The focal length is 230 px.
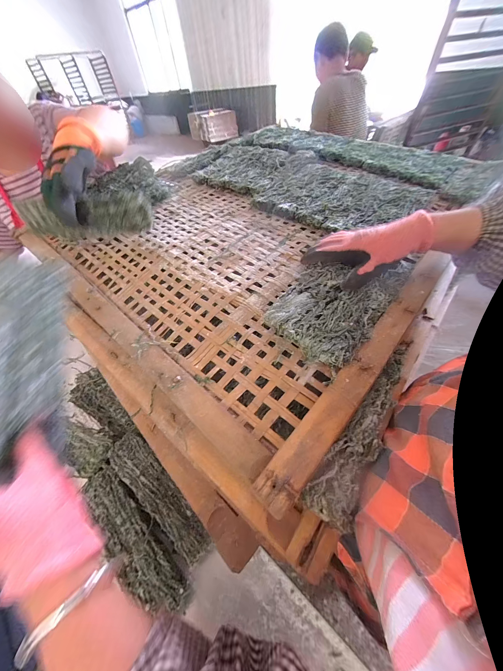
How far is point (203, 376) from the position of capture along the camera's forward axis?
0.941 ft

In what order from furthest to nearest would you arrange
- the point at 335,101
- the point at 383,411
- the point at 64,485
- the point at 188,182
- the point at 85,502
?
the point at 335,101
the point at 188,182
the point at 85,502
the point at 383,411
the point at 64,485

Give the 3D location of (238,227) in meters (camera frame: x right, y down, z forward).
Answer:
(-0.026, -0.218, 0.468)

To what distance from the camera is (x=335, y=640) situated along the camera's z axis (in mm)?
295

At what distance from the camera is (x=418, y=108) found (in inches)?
67.12

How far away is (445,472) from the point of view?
0.528 feet

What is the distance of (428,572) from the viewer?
0.463ft

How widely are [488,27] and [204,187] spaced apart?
251.6 centimetres

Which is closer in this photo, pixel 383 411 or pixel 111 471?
pixel 383 411

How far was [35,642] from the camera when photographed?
146mm

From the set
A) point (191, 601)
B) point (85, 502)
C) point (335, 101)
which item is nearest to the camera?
point (191, 601)

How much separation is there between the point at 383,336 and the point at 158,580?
0.435 metres

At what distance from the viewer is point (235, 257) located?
1.322 ft

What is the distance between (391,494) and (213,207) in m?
0.585

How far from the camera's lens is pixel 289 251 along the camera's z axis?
417 mm

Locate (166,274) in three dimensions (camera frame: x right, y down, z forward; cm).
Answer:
(-14.4, -10.3, 39.1)

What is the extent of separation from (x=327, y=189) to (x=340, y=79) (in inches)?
47.89

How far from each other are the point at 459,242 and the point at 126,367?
49.3 centimetres

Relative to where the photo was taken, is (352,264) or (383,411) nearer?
(383,411)

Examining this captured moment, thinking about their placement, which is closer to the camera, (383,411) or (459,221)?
(383,411)

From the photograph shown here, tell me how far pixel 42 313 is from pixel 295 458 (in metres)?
0.305

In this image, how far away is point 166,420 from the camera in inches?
11.91

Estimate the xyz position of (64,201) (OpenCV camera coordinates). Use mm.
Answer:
(-266, -190, 329)
